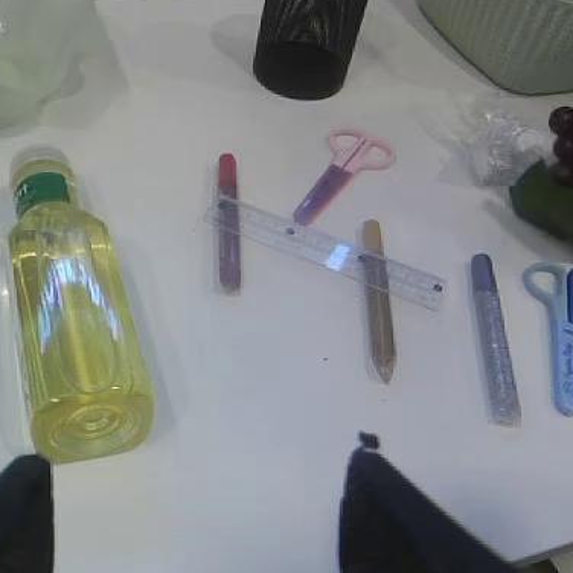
how far is the hand from the bottle at [89, 386] at the finger tips
Approximately 244 mm.
